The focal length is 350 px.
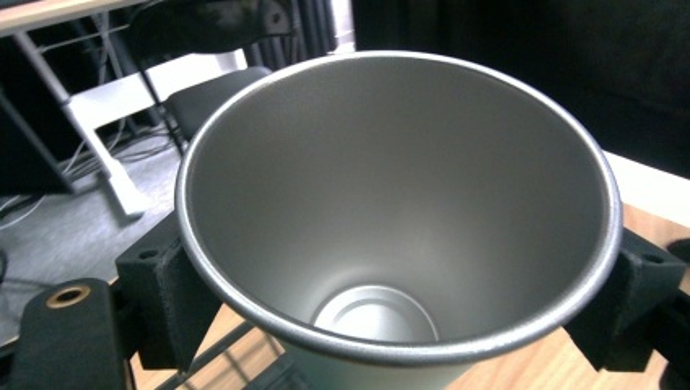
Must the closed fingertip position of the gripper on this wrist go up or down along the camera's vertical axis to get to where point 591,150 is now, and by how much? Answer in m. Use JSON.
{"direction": "up", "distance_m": 0.017}

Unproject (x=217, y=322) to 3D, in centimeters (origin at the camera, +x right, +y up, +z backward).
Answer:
(-12.2, -12.1, -33.5)

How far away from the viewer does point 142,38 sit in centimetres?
87.0

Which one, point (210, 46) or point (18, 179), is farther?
point (18, 179)

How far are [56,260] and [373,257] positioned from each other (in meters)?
1.59

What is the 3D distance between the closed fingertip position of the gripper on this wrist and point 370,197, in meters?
0.01

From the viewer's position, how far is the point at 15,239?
1399 millimetres

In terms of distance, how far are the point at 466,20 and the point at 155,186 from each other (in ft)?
4.73

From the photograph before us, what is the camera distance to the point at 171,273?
67mm

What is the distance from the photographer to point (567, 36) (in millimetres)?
1071

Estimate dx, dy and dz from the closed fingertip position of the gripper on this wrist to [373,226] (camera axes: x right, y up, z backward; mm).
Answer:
(1, -4, -19)

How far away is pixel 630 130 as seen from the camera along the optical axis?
1055 millimetres

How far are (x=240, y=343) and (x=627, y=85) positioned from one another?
4.032 ft

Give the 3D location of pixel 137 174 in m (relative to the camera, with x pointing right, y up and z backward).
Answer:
(-0.961, 0.096, -1.627)

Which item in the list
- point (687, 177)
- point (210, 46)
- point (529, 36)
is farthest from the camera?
point (529, 36)

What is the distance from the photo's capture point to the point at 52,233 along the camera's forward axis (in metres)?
1.41

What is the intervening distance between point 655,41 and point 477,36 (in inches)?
20.96

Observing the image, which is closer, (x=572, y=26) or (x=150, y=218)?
(x=572, y=26)

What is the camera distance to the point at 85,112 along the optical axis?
1416 mm

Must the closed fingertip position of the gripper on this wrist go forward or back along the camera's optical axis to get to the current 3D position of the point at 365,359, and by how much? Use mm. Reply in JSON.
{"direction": "back", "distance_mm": 66}

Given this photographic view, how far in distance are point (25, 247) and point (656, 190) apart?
2.17m

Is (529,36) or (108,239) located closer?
(529,36)

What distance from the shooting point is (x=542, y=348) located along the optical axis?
290 millimetres

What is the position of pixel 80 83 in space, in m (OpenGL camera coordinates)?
(-1.221, 0.517, -1.617)

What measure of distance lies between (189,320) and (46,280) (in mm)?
1556

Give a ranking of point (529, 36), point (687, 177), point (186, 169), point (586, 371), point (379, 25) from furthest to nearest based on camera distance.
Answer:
point (379, 25) → point (529, 36) → point (687, 177) → point (586, 371) → point (186, 169)

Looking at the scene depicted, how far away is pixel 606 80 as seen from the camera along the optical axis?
41.15 inches
